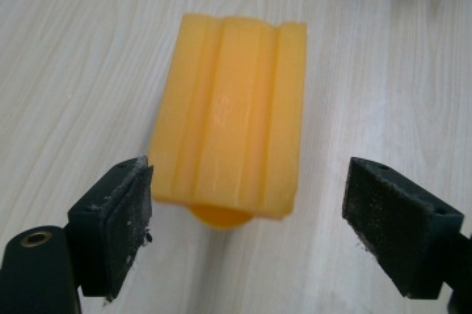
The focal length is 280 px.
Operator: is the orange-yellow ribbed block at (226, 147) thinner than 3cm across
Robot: No
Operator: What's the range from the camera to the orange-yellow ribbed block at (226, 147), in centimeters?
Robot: 13.2cm
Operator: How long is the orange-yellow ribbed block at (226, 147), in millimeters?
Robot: 114mm
